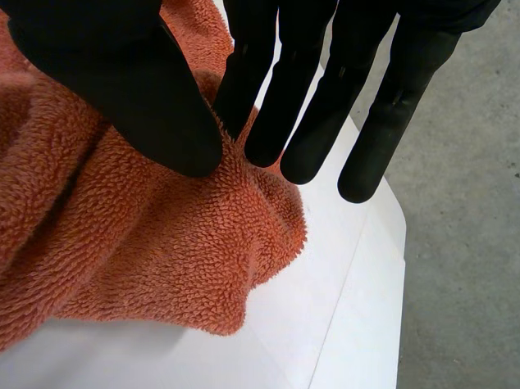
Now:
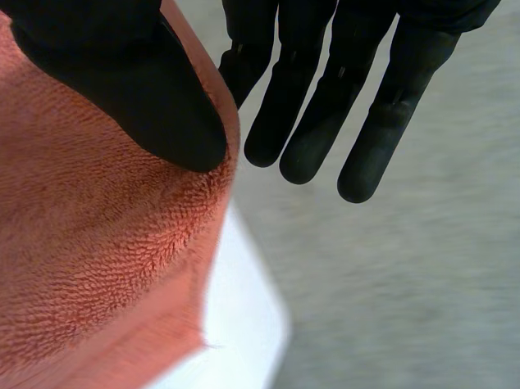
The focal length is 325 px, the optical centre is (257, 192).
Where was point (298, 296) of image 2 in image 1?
[416, 186]
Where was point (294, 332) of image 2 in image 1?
[411, 224]
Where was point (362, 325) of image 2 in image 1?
[490, 209]
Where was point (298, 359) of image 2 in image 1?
[415, 250]
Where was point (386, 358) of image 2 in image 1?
[516, 241]
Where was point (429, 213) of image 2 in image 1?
out of view
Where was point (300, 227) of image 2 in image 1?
[421, 112]
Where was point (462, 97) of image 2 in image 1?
out of view
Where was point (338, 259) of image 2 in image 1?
[465, 141]
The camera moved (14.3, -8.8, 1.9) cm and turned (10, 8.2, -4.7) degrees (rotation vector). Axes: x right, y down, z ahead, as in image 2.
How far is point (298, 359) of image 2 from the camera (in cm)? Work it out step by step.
In image 1: (415, 250)
Lens distortion: small
Without the rotation = (415, 250) rotated by (-10, -8.2, 4.7) degrees = (360, 317)
Parallax in x = 360 - 298 = 62 px
Pixels from centre = 360 - 257 = 103 px
Depth = (focal length × move right - pixels from centre × move ahead) / parallax = (325 × 14.3 - 103 × 1.9) / 62 = (4647.5 - 195.7) / 62 = 4451.8 / 62 = 71.8 cm
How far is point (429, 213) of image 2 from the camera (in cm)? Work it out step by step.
In image 1: out of view, so can't triangulate
Depth ≈ 56.6 cm
